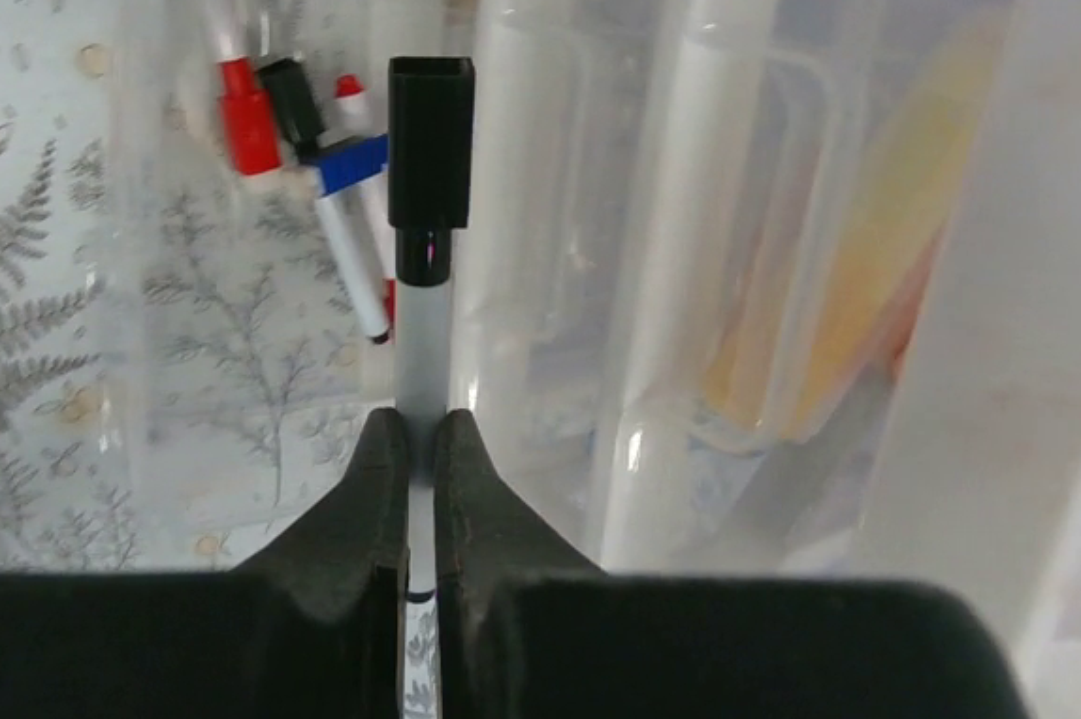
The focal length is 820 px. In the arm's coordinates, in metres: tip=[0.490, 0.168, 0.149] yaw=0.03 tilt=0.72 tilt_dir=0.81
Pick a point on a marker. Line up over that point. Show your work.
Marker: pixel (245, 106)
Spot straight below the gripper: (189, 235)
Gap right in the picture ≈ 0.015 m
Gap up in the picture ≈ 0.043 m
Picture right, in the arm's axes = (cos(yaw), sin(yaw)) = (cos(0.03), sin(0.03)) = (1.000, 0.030)
Picture up, in the arm's axes = (-sin(yaw), cos(yaw)) = (-0.030, 1.000)
Move = gap right × picture right + gap up × picture up = 0.015 × (1.000, 0.030) + 0.043 × (-0.030, 1.000) = (0.014, 0.043) m
Target = tip + move = (0.490, 0.168) + (0.014, 0.043) = (0.504, 0.211) m
Length of the move = √(0.014² + 0.043²) = 0.045 m
Lined up already (within 0.02 m)? 0.045 ≥ 0.02, so no
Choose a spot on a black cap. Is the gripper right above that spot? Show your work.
Black cap: pixel (428, 83)
Spot straight below the gripper: (189, 235)
Gap right in the picture ≈ -0.007 m, ignoring height (the point only appears right of the landing spot because of the viewpoint)
Gap up in the picture ≈ 0.062 m
Picture right, in the arm's axes = (cos(yaw), sin(yaw)) = (cos(0.03), sin(0.03)) = (1.000, 0.030)
Picture up, in the arm's axes = (-sin(yaw), cos(yaw)) = (-0.030, 1.000)
Move = gap right × picture right + gap up × picture up = -0.007 × (1.000, 0.030) + 0.062 × (-0.030, 1.000) = (-0.009, 0.062) m
Target = tip + move = (0.490, 0.168) + (-0.009, 0.062) = (0.481, 0.230) m
Length of the move = √((-0.009)² + 0.062²) = 0.063 m
Lined up (within 0.02 m)? 0.063 ≥ 0.02, so no
